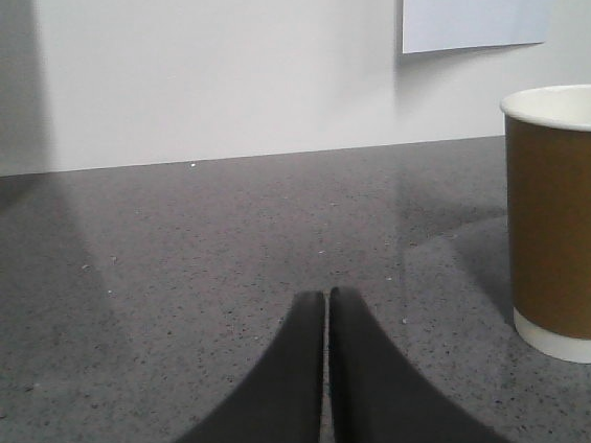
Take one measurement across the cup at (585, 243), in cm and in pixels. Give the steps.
Real size: about 15.0 cm
Opposite edges: (585, 85), (585, 362)
Size in the image = 362 - 85 = 277 px
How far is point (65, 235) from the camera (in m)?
0.444
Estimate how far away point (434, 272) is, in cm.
35.1
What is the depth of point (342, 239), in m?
0.405
